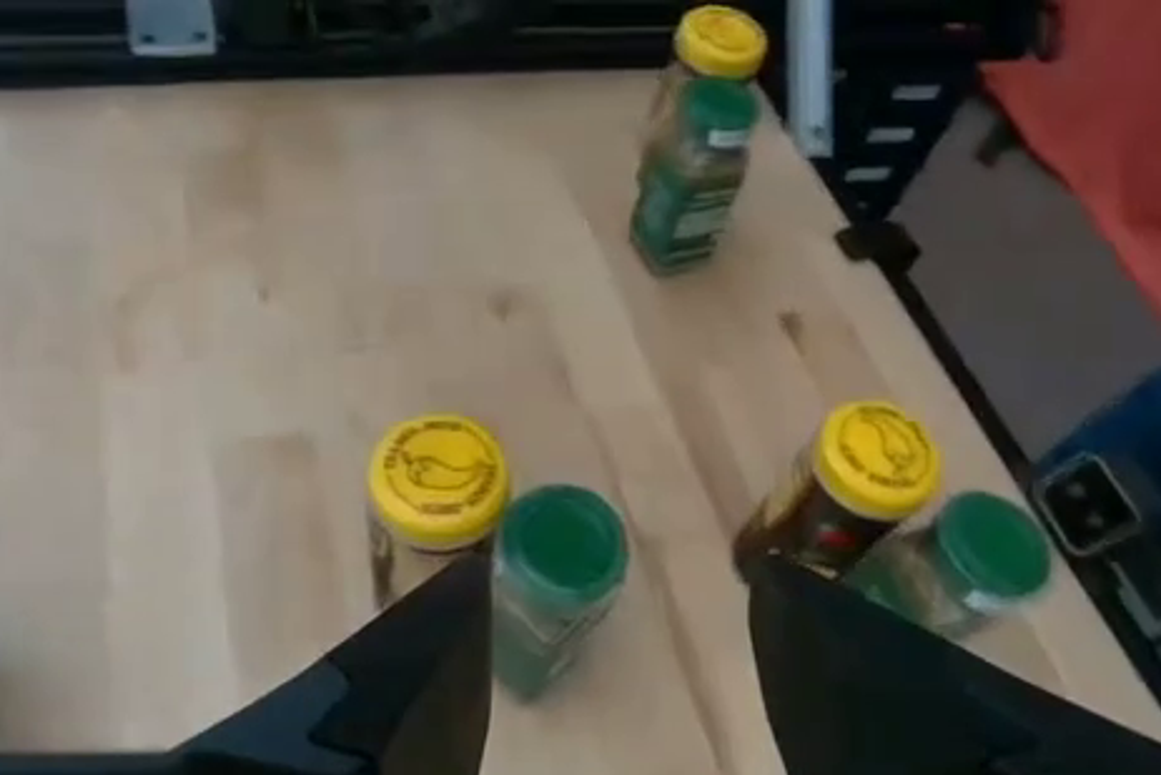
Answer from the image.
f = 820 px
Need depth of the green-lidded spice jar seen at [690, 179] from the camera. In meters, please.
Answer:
0.440
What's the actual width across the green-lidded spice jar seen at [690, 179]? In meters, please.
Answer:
0.051
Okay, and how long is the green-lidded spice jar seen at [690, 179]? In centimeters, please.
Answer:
11.2
